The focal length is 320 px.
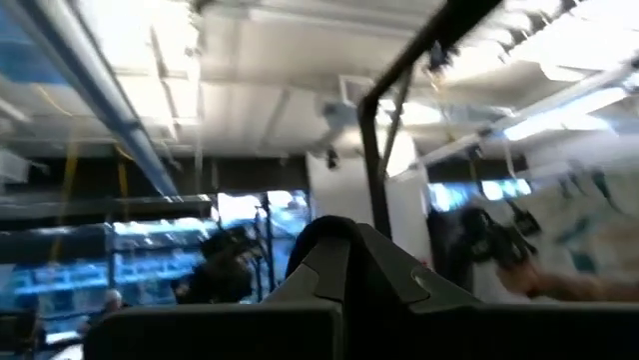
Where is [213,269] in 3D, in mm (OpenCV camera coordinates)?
(-202, 159, 597)

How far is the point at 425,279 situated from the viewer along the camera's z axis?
0.067 m

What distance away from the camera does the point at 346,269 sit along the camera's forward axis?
75mm

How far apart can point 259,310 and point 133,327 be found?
0.014 metres

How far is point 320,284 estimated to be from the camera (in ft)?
0.213

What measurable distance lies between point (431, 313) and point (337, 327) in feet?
0.066

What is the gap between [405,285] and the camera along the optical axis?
0.211 ft

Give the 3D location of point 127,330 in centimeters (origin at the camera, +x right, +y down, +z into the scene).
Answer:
(-2.2, 1.6, 3.5)

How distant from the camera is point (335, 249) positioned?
84 millimetres

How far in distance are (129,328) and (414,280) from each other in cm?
5.1

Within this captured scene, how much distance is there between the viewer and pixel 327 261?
0.076 meters

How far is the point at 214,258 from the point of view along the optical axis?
610 mm

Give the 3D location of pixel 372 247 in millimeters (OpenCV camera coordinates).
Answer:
(13, 17, 84)

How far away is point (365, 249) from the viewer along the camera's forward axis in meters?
0.085

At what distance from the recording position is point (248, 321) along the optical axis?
0.035 m
